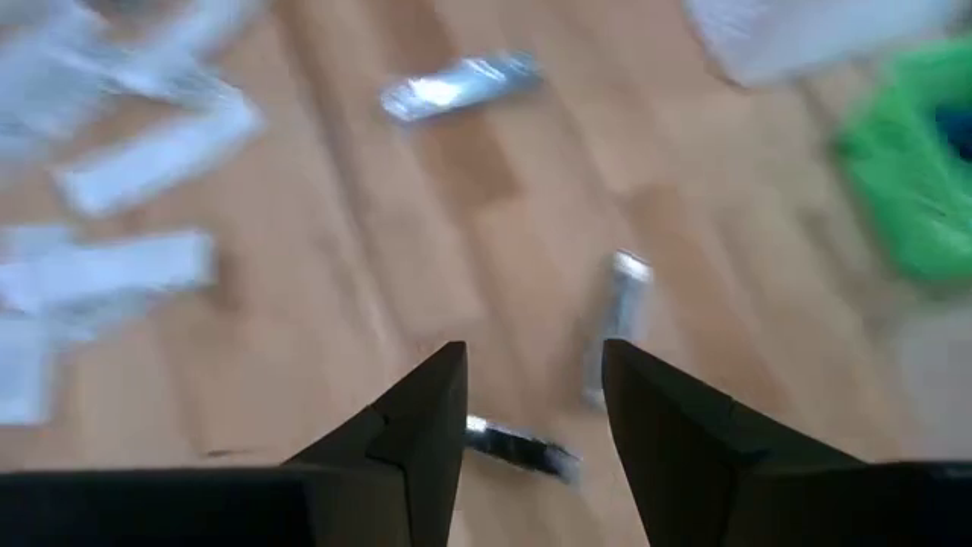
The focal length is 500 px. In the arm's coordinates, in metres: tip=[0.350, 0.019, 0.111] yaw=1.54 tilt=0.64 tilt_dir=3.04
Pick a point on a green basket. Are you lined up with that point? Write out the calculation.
Green basket: at (908, 173)
Spot straight below the gripper: (505, 387)
Error right in the image ≈ 0.193 m
Error up in the image ≈ 0.099 m
Image right, in the arm's axes = (cos(yaw), sin(yaw)) = (cos(1.54), sin(1.54)) = (0.031, 1.000)
Image up, in the arm's axes = (-sin(yaw), cos(yaw)) = (-1.000, 0.031)
Move = error right × image right + error up × image up = 0.193 × (0.031, 1.000) + 0.099 × (-1.000, 0.031) = (-0.093, 0.196) m
Target = tip + move = (0.350, 0.019) + (-0.093, 0.196) = (0.257, 0.215) m
Distance to move = √((-0.093)² + 0.196²) = 0.217 m
Lined up (within 0.02 m)? 0.217 ≥ 0.02, so no
